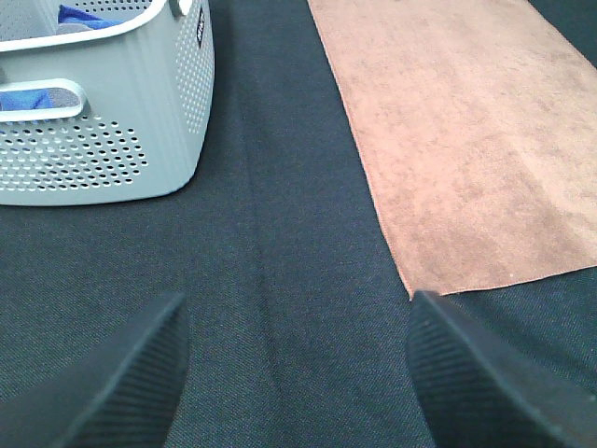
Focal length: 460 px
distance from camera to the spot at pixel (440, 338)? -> About 3.9 inches.
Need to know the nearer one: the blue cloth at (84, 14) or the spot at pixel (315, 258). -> The spot at pixel (315, 258).
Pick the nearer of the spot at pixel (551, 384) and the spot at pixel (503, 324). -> The spot at pixel (551, 384).
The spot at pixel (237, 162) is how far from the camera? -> About 19.8 inches.
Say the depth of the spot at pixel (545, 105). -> About 21.6 inches.
